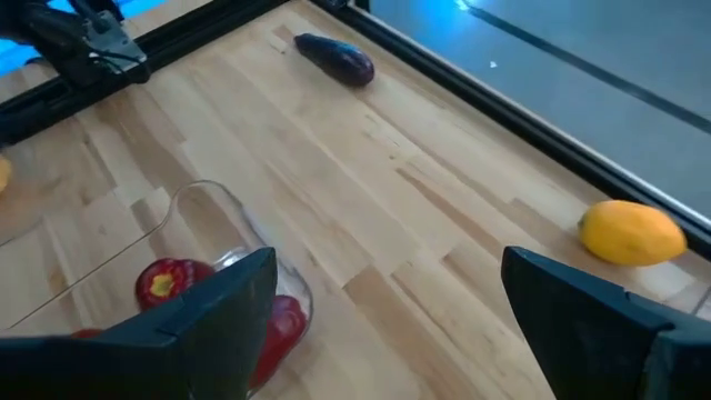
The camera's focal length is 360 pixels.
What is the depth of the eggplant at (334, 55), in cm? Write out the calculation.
Physical span: about 4.9 cm
Edge pixels: (324, 71), (344, 42)
Apparent span = sqrt((344 - 324)^2 + (71 - 42)^2) = 35 px
Distance from the camera = focal length * physical span / apparent span = 360 * 4.9 / 35 = 50.4 cm
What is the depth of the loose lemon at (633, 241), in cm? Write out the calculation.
Physical span: about 5.6 cm
Edge pixels: (633, 202), (633, 266)
Apparent span = 266 - 202 = 64 px
Distance from the camera = focal length * physical span / apparent span = 360 * 5.6 / 64 = 31.5 cm
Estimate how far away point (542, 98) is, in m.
1.646
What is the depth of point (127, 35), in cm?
57.8
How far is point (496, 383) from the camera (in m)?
0.300
